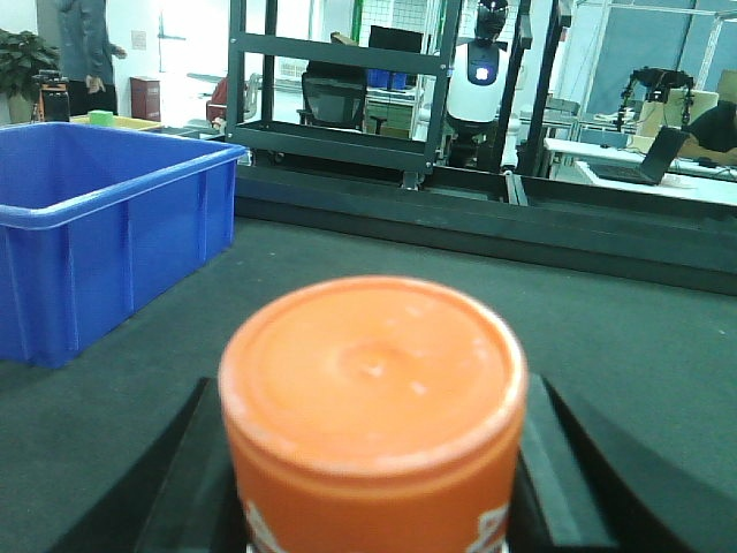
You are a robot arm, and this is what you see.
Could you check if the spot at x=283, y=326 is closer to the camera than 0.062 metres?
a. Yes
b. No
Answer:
b.
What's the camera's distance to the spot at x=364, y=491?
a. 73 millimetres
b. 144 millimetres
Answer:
a.
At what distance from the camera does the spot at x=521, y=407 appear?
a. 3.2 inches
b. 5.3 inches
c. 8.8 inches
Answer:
a.
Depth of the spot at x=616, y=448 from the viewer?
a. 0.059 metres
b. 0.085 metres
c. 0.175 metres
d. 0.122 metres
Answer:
b.
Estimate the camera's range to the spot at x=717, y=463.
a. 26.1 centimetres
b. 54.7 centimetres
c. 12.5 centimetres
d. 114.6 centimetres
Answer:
b.
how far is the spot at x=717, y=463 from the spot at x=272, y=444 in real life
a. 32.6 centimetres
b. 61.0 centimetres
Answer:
b.
